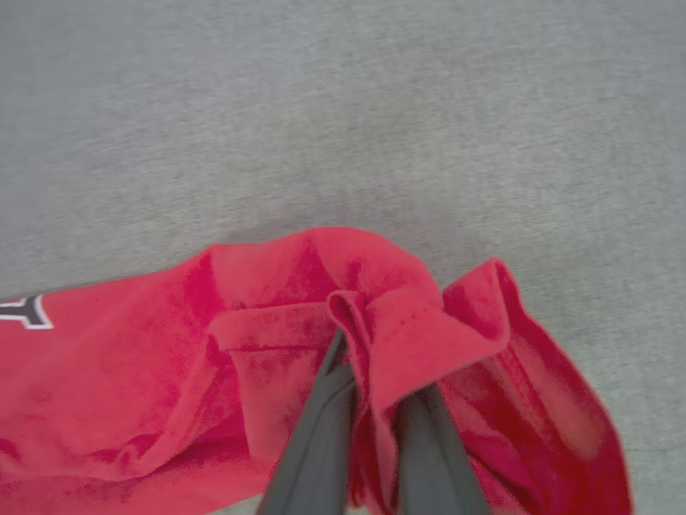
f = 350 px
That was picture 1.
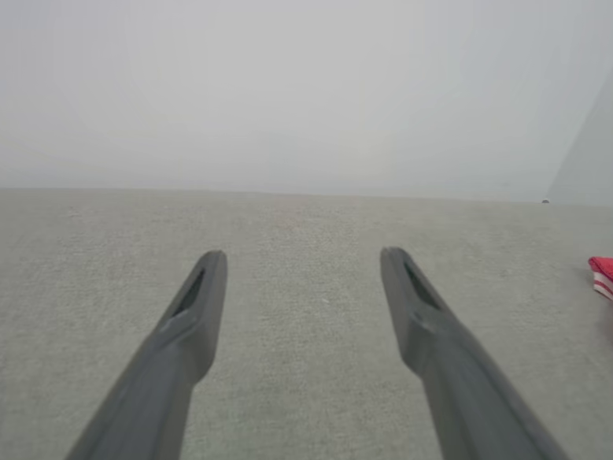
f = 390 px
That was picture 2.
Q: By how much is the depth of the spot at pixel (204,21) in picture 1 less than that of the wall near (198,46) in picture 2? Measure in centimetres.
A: 25.5 cm
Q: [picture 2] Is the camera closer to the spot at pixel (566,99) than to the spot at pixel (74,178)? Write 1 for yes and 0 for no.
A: 0
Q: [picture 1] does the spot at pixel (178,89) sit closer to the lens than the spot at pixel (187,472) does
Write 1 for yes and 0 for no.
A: 0
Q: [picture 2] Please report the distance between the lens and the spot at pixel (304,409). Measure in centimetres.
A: about 19.7 cm
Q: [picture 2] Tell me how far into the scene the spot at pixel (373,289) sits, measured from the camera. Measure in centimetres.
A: about 27.6 cm
